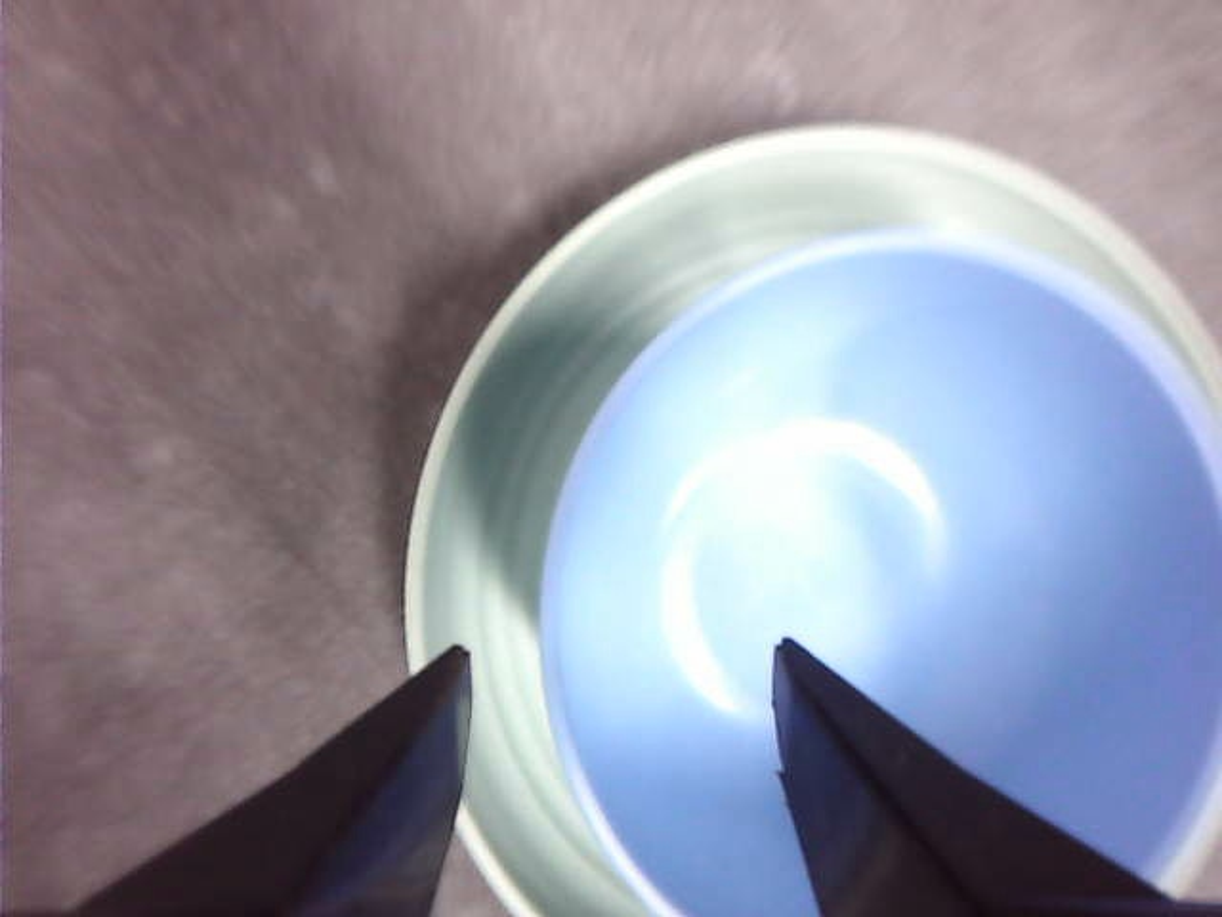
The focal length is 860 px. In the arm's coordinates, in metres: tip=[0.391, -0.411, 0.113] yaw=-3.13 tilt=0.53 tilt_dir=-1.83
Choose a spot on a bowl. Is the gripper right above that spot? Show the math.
Bowl: pixel (909, 453)
Spot straight below the gripper: (594, 646)
Offset right in the picture ≈ 0.077 m
Offset up in the picture ≈ 0.042 m
Picture right, in the arm's axes = (cos(yaw), sin(yaw)) = (cos(-3.13), sin(-3.13)) = (-1.000, -0.012)
Picture up, in the arm's axes = (-sin(yaw), cos(yaw)) = (0.012, -1.000)
Move = offset right × picture right + offset up × picture up = 0.077 × (-1.000, -0.012) + 0.042 × (0.012, -1.000) = (-0.076, -0.043) m
Target = tip + move = (0.391, -0.411) + (-0.076, -0.043) = (0.315, -0.454) m
Length of the move = √((-0.076)² + (-0.043)²) = 0.087 m
Lined up (within 0.02 m)? 0.087 ≥ 0.02, so no
